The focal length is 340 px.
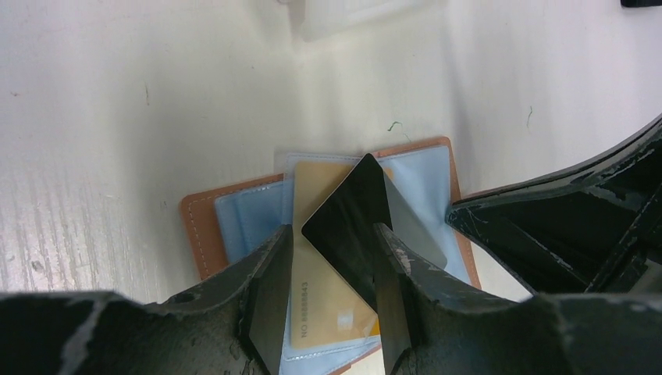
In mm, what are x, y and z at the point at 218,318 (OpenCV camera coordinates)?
(-18, 20, 52)

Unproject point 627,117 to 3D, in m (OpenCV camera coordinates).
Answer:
(0.298, -0.073, 0.342)

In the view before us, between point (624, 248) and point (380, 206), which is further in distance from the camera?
point (380, 206)

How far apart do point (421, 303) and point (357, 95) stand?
5.22 inches

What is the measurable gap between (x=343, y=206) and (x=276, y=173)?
36 mm

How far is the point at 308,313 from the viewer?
0.160m

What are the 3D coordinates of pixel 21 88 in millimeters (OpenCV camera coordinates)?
(-106, -33, 112)

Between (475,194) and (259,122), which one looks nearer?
(259,122)

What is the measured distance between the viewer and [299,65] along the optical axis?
163 mm

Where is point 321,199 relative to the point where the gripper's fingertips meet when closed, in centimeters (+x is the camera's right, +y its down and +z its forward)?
(-0.5, -1.3, 1.6)

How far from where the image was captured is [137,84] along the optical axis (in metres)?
0.129

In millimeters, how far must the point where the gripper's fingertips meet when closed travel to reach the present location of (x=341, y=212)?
17

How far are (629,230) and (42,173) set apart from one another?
21.3cm

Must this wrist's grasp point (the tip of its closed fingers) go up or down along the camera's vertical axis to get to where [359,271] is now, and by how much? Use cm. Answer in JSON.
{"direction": "down", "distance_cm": 2.3}

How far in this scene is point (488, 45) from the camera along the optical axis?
23.3 centimetres

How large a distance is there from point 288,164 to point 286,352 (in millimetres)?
88

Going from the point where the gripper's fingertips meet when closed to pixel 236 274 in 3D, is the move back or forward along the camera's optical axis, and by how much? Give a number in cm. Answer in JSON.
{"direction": "back", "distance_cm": 6.1}

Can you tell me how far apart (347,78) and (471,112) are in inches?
3.86

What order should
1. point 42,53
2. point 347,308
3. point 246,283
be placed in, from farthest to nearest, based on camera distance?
point 347,308, point 42,53, point 246,283

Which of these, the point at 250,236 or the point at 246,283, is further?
the point at 250,236

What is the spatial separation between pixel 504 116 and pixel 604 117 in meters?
0.155

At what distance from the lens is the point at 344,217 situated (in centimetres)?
16.5

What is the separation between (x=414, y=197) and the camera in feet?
0.646

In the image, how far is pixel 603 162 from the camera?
139 millimetres

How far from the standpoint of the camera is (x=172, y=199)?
0.442 ft

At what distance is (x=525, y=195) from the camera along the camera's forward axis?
0.524 ft

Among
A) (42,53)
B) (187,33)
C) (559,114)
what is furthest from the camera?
(559,114)
